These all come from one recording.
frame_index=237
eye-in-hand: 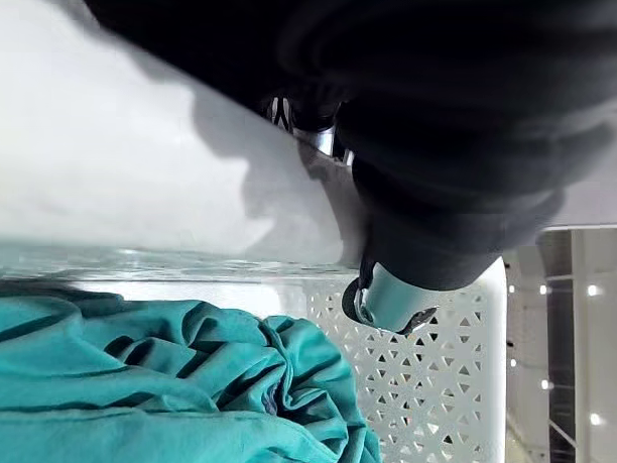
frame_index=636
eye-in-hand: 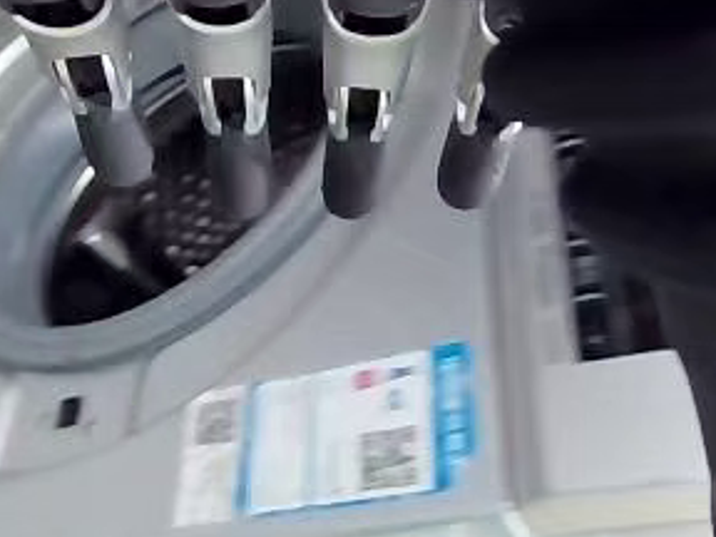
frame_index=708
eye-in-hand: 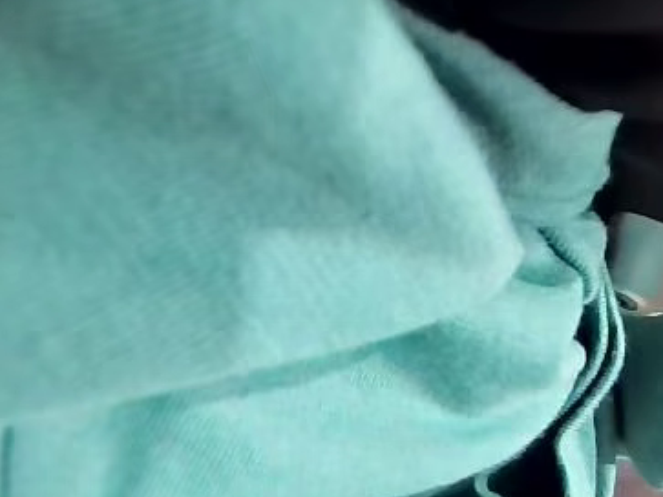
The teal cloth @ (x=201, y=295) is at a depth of 6.2 centimeters.
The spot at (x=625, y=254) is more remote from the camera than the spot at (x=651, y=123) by 2.7 centimeters.
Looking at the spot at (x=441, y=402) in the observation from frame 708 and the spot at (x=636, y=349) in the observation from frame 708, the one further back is the spot at (x=636, y=349) in the observation from frame 708.
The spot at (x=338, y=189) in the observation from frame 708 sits 6.2 centimeters from the camera.
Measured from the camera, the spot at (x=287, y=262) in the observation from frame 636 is 42.0 centimeters away.
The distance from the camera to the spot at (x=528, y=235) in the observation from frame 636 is 34.7 centimeters.
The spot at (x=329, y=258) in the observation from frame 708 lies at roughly 6.4 centimeters from the camera.
